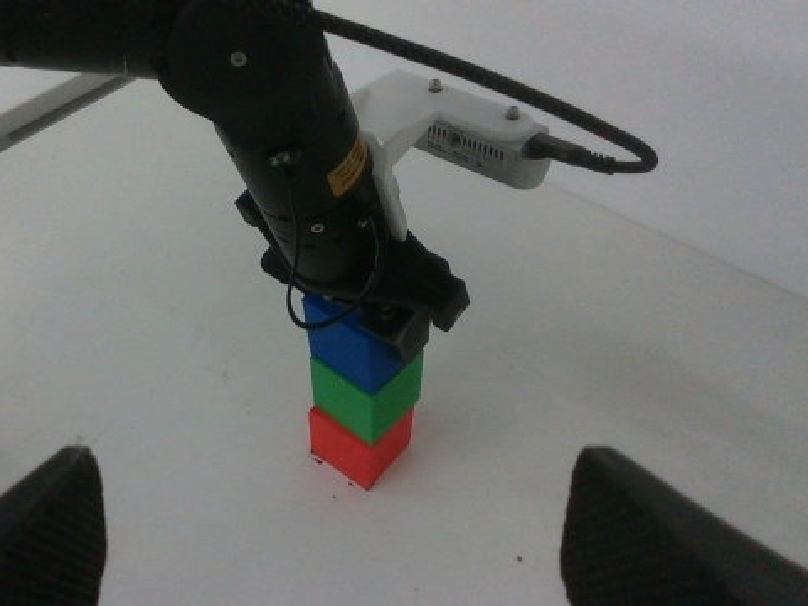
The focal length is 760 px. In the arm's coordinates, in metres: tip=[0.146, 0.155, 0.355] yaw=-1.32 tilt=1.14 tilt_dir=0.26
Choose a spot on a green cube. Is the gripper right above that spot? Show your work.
Green cube: at (366, 413)
Spot straight below the gripper: below the image
Gap right in the image: about 0.030 m
Gap up in the image: about 0.212 m
Image right, in the arm's axes = (cos(yaw), sin(yaw)) = (cos(-1.32), sin(-1.32)) = (0.248, -0.969)
Image up, in the arm's axes = (-sin(yaw), cos(yaw)) = (0.969, 0.248)
Move = gap right * image right + gap up * image up = 0.030 * (0.248, -0.969) + 0.212 * (0.969, 0.248) = (0.213, 0.024) m
New position = tip + move = (0.146, 0.155) + (0.213, 0.024) = (0.359, 0.179) m
Distance to move = sqrt(0.213^2 + 0.024^2) = 0.214 m
Lined up (within 0.02 m)? 0.214 >= 0.02, so no
